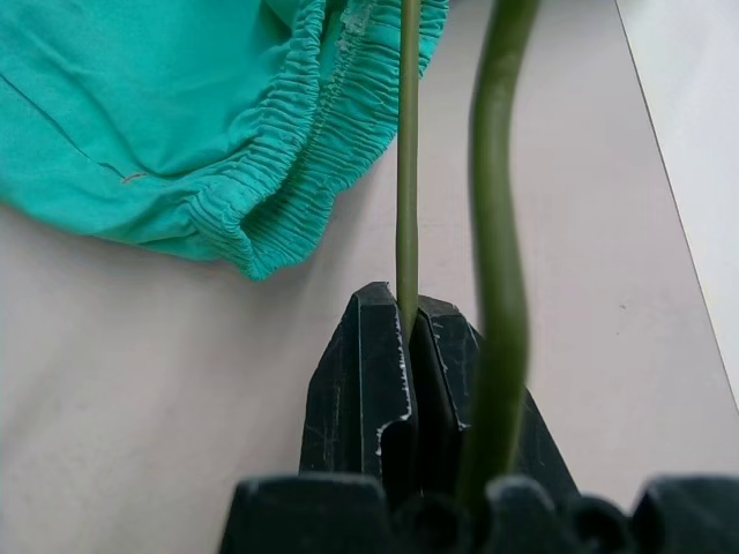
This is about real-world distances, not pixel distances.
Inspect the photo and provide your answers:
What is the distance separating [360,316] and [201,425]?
0.117m

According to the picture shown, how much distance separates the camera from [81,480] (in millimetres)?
149

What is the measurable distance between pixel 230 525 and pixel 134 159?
0.463 feet

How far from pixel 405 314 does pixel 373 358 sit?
0.047ft

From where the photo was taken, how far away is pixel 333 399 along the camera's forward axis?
63mm

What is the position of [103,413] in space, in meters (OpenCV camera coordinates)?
(-0.091, 0.047, 0.154)

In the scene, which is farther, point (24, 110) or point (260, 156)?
point (24, 110)

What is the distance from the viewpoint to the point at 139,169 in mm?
153

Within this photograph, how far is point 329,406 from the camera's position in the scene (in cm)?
6.3

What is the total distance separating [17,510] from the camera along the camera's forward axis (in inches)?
5.64

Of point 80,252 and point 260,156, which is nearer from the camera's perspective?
point 260,156

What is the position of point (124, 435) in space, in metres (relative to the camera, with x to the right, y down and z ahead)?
(-0.084, 0.055, 0.155)

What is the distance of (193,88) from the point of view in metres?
0.165

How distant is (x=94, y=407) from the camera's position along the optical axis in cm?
15.3

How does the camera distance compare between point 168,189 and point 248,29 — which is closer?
point 168,189

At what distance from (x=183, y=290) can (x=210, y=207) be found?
70 millimetres

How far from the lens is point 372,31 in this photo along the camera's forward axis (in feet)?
0.385

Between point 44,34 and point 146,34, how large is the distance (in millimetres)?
33

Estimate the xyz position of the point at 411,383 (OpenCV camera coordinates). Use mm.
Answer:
(6, 15, 63)

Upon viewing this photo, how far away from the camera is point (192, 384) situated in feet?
0.533
